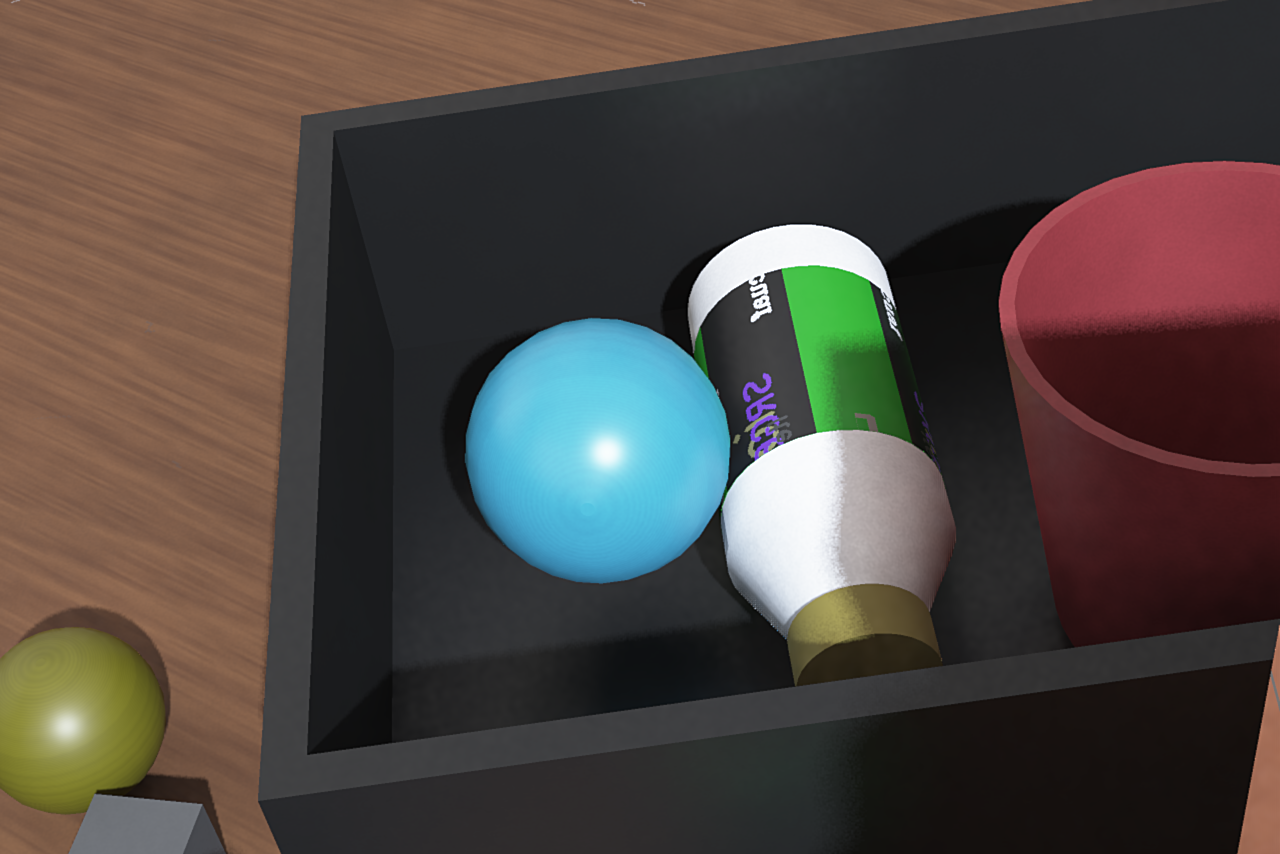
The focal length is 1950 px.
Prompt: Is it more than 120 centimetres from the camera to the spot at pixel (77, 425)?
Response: No.

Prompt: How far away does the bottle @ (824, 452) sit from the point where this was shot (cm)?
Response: Estimated at 40.7 centimetres.

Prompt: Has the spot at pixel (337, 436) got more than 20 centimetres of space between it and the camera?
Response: Yes.

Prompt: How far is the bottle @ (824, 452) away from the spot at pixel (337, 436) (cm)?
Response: Around 10.3 centimetres.

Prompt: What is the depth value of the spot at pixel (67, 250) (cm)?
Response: 57.1 centimetres or so.

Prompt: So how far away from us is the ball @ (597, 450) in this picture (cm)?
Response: The camera is 39.2 centimetres from the ball @ (597, 450).

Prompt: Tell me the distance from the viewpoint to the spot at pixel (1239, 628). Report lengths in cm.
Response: About 33.5 centimetres.

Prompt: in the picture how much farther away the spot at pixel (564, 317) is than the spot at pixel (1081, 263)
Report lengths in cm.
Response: The gap is 11.2 centimetres.

